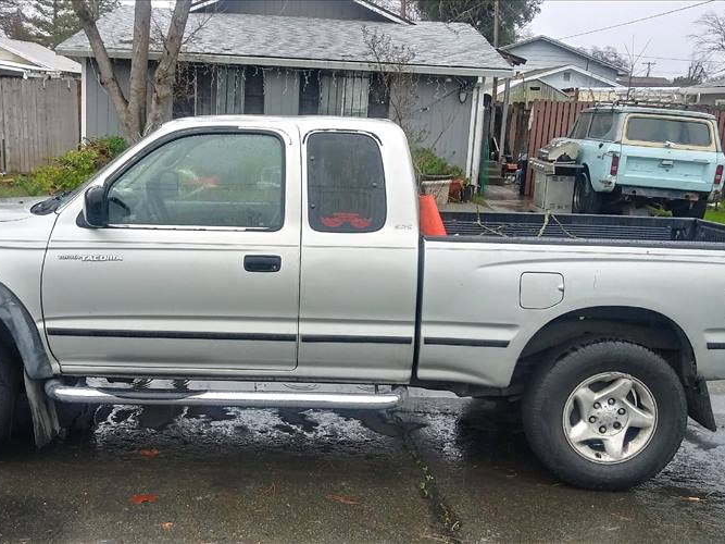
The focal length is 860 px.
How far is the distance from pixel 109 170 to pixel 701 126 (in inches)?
495

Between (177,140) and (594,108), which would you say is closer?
(177,140)

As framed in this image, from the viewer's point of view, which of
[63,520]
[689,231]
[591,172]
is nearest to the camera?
[63,520]

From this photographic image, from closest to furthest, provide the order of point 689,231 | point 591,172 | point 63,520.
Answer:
point 63,520 → point 689,231 → point 591,172

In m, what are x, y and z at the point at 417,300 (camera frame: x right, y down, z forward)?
(0.28, 0.15, 4.42)

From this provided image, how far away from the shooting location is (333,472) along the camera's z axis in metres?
4.75

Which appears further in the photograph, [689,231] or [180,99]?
[180,99]

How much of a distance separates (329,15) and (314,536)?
18011 mm

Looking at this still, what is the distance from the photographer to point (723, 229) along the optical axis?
5.72 meters

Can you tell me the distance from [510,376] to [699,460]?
1.52m

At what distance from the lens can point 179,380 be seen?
197 inches

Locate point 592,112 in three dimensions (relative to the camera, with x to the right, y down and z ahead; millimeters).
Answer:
(4278, -2964, 16281)

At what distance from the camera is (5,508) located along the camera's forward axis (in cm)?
409

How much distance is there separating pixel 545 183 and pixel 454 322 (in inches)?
480

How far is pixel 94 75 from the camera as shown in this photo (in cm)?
1628

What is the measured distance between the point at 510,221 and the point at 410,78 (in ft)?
35.7

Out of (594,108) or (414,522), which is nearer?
(414,522)

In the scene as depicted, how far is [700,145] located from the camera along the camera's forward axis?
48.2ft

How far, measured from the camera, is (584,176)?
15465 millimetres

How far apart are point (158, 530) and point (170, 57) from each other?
278 inches

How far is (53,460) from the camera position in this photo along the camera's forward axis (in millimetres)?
4717

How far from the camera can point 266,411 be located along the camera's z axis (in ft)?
18.6

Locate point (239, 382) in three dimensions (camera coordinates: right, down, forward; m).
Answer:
(-0.73, 0.66, 5.12)
